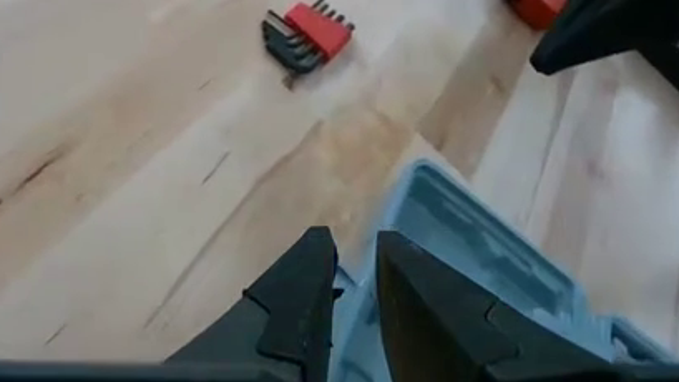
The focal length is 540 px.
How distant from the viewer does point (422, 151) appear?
1.003ft

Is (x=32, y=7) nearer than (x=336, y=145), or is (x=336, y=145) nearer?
(x=32, y=7)

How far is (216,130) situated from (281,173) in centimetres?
3.5

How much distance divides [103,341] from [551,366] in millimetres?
160

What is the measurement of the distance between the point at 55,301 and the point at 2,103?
0.078 metres

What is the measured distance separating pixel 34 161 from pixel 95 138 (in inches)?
0.97

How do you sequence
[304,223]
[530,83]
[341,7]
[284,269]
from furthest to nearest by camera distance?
[530,83] → [341,7] → [304,223] → [284,269]

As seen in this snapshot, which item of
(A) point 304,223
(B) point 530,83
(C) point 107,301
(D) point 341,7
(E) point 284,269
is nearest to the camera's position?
(E) point 284,269

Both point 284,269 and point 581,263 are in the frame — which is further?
point 581,263

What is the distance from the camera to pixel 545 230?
33.7 cm

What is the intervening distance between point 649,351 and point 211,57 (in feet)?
0.895

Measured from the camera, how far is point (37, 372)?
0.035 metres

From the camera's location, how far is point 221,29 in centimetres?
26.3

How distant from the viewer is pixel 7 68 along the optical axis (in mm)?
196

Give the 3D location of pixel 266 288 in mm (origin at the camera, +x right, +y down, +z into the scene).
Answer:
(-11, 14, 78)

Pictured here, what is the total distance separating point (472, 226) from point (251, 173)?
0.374ft

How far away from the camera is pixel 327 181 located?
0.853ft

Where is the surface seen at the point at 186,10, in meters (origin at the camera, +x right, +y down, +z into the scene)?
(-0.076, -0.089, 0.256)

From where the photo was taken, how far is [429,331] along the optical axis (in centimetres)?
7.4

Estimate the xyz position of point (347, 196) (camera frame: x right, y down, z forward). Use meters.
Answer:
(0.003, 0.003, 0.262)

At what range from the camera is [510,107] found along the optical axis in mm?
376

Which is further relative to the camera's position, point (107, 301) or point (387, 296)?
point (107, 301)

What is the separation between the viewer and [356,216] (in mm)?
261
